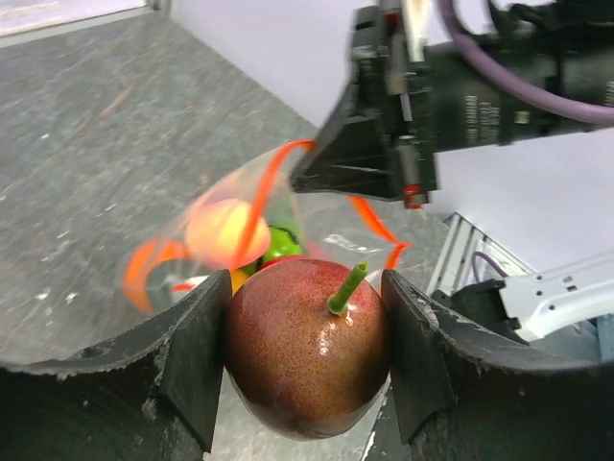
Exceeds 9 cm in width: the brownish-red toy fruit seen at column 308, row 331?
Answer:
No.
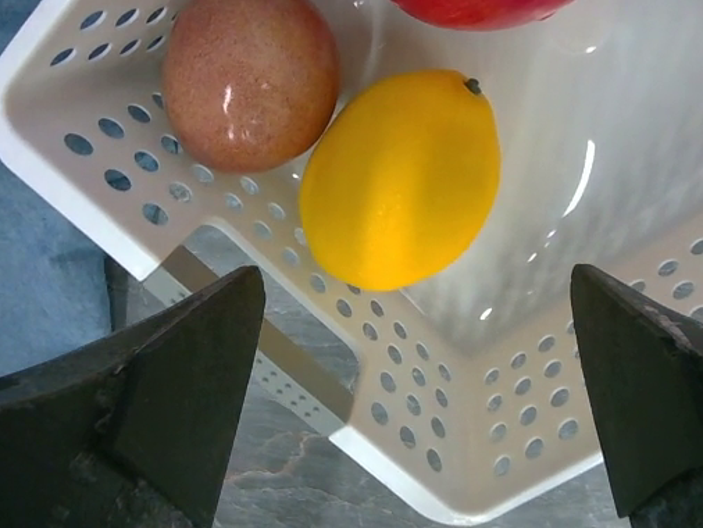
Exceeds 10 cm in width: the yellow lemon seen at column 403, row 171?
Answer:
No.
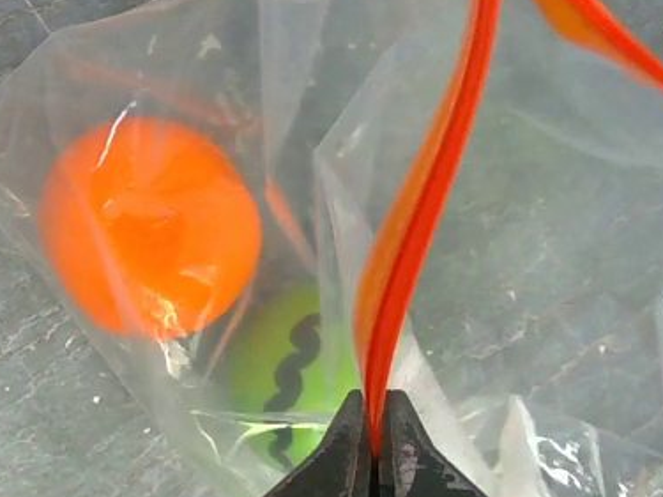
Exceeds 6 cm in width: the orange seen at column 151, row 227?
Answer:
Yes.
